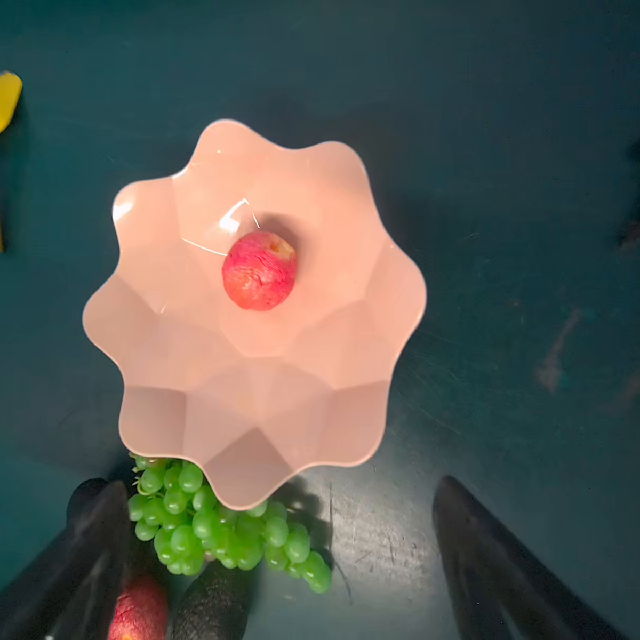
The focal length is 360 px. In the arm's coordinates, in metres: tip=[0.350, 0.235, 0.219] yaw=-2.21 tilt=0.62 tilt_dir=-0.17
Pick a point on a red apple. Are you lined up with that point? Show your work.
Red apple: pixel (257, 272)
Where the gripper would land if lowered straight down: (340, 398)
Offset right in the image ≈ -0.056 m
Offset up in the image ≈ 0.085 m
Image right, in the arm's axes = (cos(yaw), sin(yaw)) = (cos(-2.21), sin(-2.21)) = (-0.597, -0.803)
Image up, in the arm's axes = (-sin(yaw), cos(yaw)) = (0.803, -0.597)
Move = offset right * image right + offset up * image up = -0.056 * (-0.597, -0.803) + 0.085 * (0.803, -0.597) = (0.102, -0.006) m
Target = tip + move = (0.350, 0.235) + (0.102, -0.006) = (0.452, 0.229) m
Distance to move = sqrt(0.102^2 + (-0.006)^2) = 0.102 m
Lined up (within 0.02 m)? 0.102 >= 0.02, so no
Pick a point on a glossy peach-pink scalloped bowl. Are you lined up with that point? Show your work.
Glossy peach-pink scalloped bowl: pixel (257, 392)
Where the gripper would land if lowered straight down: (340, 398)
Offset right in the image ≈ -0.071 m
Offset up in the image ≈ -0.002 m
Image right, in the arm's axes = (cos(yaw), sin(yaw)) = (cos(-2.21), sin(-2.21)) = (-0.597, -0.803)
Image up, in the arm's axes = (-sin(yaw), cos(yaw)) = (0.803, -0.597)
Move = offset right * image right + offset up * image up = -0.071 * (-0.597, -0.803) + (-0.002) * (0.803, -0.597) = (0.041, 0.058) m
Target = tip + move = (0.350, 0.235) + (0.041, 0.058) = (0.391, 0.293) m
Distance to move = sqrt(0.041^2 + 0.058^2) = 0.071 m
Lined up (within 0.02 m)? 0.071 >= 0.02, so no
